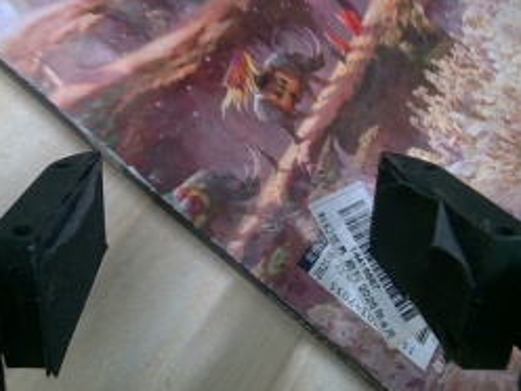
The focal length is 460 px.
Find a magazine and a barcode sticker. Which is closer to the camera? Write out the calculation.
Magazine: at (255, 49), depth ≈ 14.1 cm
Barcode sticker: at (341, 265), depth ≈ 11.8 cm
Compare the depths: 11.8 < 14.1
Closer: barcode sticker
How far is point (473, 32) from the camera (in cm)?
16.8
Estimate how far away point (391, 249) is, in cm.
9.3
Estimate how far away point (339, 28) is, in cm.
15.1
